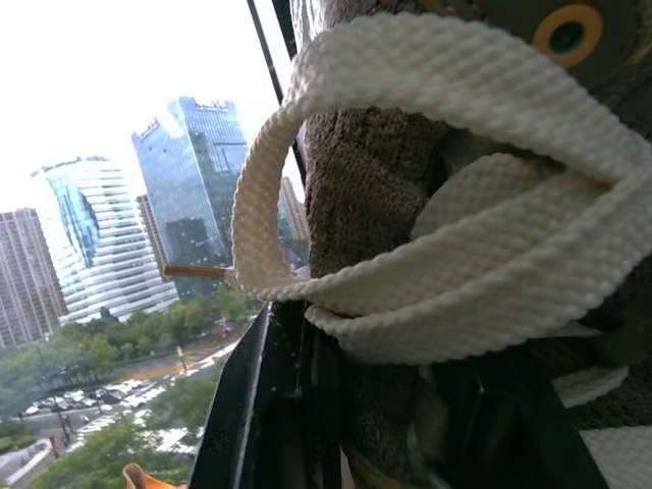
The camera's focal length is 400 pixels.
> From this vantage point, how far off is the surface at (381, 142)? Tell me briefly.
Somewhere near 6.8 centimeters.
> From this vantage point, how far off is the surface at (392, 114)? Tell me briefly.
Somewhere near 6.7 centimeters.
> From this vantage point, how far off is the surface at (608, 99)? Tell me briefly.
Somewhere near 6.3 centimeters.
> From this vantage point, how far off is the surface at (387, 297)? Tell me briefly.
Somewhere near 6.1 centimeters.
